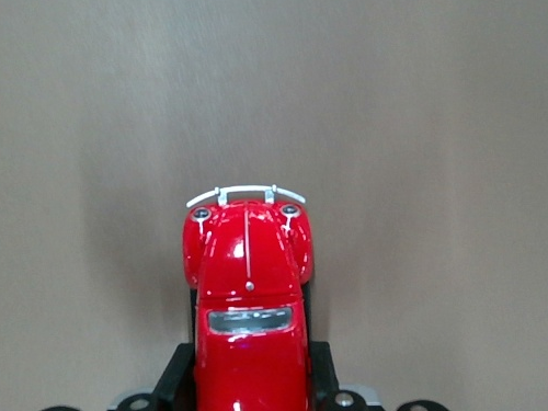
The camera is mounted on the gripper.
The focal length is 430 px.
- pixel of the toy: <250, 299>
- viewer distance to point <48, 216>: 0.158m.
